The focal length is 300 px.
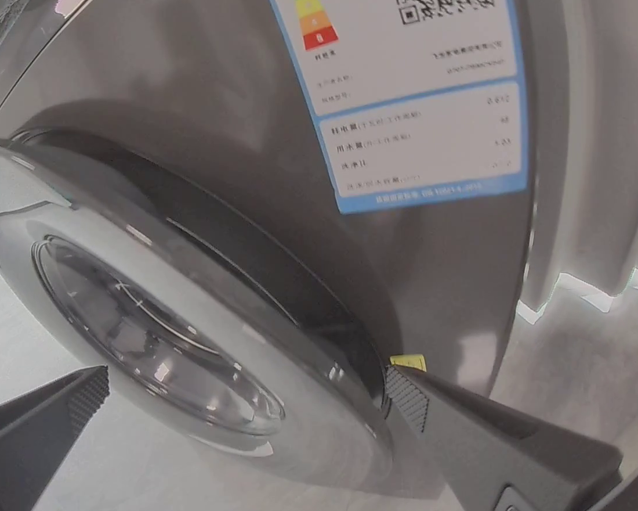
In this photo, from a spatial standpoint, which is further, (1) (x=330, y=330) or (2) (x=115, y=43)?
(1) (x=330, y=330)

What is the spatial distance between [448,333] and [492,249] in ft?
0.177

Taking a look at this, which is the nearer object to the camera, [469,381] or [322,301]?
[322,301]

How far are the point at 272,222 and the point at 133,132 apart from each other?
0.075 meters

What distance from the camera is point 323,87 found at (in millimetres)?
85

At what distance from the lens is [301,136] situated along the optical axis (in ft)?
0.322

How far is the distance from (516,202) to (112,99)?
16.4 centimetres

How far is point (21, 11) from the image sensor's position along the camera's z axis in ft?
0.217

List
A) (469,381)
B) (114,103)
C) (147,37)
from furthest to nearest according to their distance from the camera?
(469,381) → (114,103) → (147,37)

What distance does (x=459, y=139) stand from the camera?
8.8 cm

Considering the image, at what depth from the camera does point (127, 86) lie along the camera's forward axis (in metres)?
0.093

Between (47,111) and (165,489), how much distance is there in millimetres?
786

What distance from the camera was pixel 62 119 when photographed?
0.110 metres

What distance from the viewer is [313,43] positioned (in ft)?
0.251

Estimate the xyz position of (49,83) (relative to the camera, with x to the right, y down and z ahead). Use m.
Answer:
(-0.131, -0.084, 0.095)

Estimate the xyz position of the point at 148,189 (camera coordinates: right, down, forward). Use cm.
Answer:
(-7.0, -2.7, 10.9)

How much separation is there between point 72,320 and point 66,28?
0.362 metres

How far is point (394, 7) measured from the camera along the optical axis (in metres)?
0.067

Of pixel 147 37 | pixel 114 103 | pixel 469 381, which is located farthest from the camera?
pixel 469 381

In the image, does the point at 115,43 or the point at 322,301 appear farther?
the point at 322,301

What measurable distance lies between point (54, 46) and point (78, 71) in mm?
19

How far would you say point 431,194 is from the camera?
0.103 metres

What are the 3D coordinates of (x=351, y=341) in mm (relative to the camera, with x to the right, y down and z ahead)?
(16, 42, 148)
